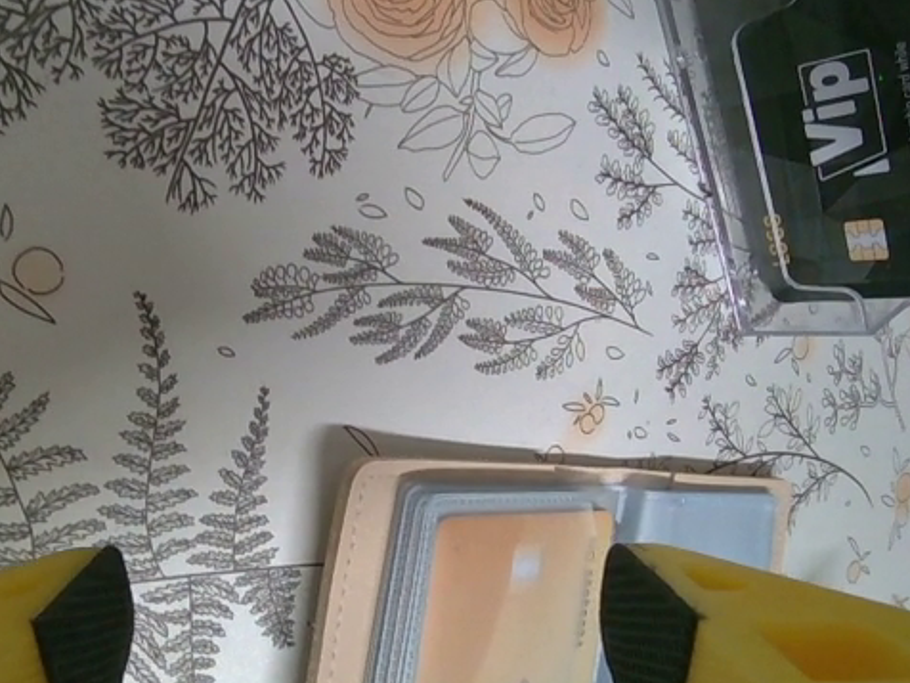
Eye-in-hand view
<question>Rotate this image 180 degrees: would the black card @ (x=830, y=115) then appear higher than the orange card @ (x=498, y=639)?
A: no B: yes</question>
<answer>A: no</answer>
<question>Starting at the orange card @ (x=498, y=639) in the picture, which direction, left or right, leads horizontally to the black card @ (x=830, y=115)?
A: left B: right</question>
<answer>B: right</answer>
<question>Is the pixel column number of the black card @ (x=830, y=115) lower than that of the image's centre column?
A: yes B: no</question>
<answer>B: no</answer>
